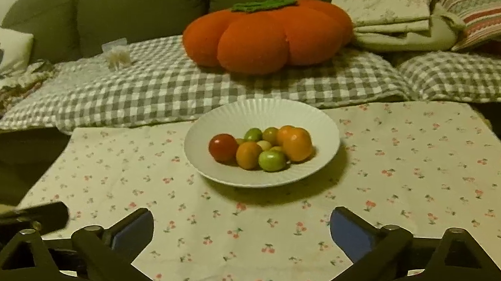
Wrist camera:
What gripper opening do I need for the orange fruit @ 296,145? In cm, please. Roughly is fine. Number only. 4
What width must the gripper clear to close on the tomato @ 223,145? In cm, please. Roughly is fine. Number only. 4
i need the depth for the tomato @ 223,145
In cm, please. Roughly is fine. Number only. 38
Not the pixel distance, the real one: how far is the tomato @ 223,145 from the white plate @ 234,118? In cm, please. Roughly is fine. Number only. 10
